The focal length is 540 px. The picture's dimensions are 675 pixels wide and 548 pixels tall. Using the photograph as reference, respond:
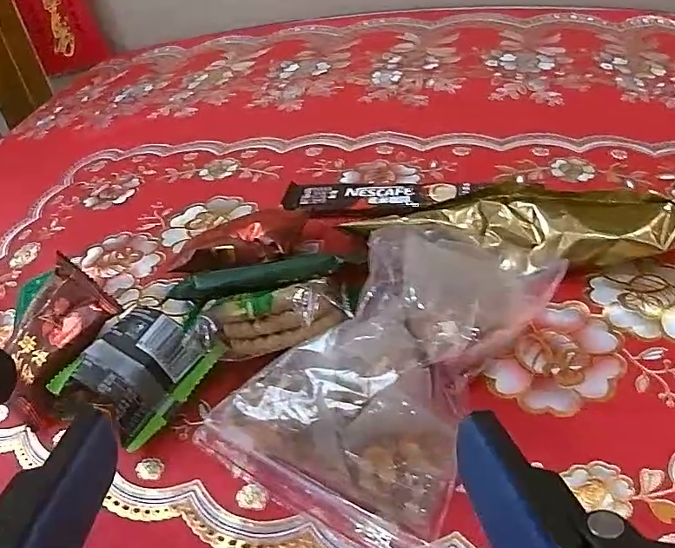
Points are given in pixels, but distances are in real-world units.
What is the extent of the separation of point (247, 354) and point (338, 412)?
0.166 feet

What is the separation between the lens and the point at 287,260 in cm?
23.3

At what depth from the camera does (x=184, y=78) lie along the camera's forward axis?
21.00 inches

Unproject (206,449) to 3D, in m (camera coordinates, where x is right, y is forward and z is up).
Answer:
(-0.052, 0.203, -0.071)

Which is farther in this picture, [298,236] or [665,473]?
[298,236]

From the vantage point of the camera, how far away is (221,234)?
264mm

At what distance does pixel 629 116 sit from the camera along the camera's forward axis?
1.067 feet

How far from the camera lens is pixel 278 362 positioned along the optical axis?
19.1 centimetres

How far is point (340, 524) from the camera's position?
0.559ft

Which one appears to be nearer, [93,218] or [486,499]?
[486,499]

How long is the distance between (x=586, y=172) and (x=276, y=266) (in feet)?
0.64

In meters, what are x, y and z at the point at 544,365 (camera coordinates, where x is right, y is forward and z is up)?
(0.084, 0.204, -0.037)

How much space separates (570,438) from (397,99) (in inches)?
11.62

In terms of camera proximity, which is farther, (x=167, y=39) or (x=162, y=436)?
(x=167, y=39)

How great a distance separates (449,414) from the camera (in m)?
0.17

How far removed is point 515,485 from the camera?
88mm

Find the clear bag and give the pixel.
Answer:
(362, 406)

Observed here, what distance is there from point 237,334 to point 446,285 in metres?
0.08
